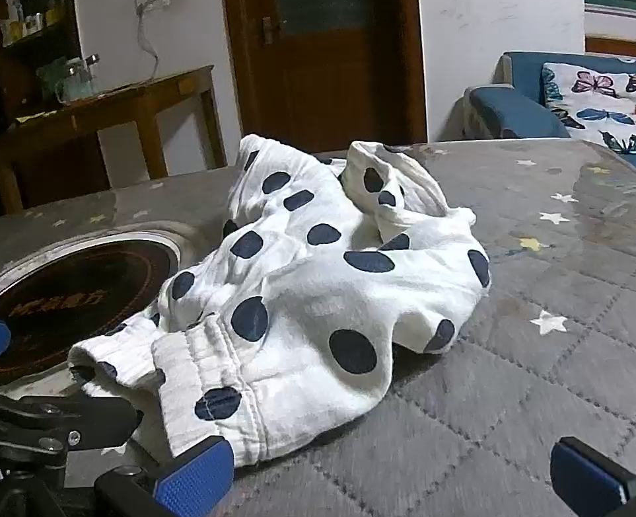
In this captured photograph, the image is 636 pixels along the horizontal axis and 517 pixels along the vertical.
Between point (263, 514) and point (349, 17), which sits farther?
point (349, 17)

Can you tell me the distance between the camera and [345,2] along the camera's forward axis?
6.554 feet

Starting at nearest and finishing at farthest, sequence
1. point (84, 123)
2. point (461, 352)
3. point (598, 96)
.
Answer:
point (461, 352), point (84, 123), point (598, 96)

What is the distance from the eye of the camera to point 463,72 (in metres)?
1.958

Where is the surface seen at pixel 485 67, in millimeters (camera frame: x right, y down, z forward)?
(688, -848, 1940)

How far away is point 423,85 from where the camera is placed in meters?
2.024

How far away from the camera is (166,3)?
1723 millimetres

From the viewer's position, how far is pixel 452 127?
6.744ft

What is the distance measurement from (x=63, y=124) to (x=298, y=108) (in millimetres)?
1283

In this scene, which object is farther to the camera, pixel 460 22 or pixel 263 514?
pixel 460 22

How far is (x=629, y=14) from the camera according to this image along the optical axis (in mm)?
2069

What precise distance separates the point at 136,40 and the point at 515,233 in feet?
6.237

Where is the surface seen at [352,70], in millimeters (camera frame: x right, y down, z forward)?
(132, -856, 2121)

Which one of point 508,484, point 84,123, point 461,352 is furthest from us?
point 84,123

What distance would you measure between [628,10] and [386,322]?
292.0cm

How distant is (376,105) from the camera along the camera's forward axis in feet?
7.145

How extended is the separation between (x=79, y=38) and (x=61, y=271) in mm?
1807

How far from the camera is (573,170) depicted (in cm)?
48.3

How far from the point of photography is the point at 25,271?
46.5cm

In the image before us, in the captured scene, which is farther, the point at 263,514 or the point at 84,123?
the point at 84,123

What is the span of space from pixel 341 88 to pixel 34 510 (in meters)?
2.247

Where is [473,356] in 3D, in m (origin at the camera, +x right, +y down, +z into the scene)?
(0.080, 0.050, 0.242)

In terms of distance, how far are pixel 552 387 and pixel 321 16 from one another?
215.8 cm
